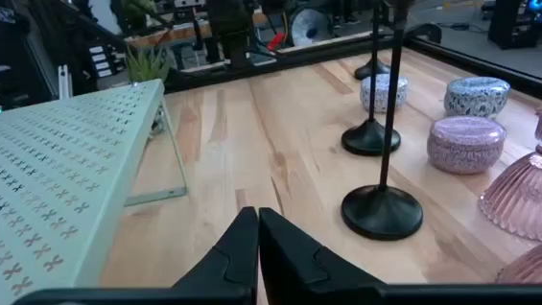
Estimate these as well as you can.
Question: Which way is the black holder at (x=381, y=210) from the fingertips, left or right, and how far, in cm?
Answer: right by 11.8 centimetres

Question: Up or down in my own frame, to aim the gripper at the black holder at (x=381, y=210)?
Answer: down

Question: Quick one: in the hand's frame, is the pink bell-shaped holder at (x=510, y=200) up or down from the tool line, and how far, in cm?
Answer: down by 5.3 centimetres

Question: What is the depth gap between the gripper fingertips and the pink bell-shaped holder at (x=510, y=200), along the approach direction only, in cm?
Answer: roughly 12.5 centimetres

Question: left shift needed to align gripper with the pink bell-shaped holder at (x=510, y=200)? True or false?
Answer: false

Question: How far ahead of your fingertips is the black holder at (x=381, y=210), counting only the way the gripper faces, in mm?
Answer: roughly 147 millimetres

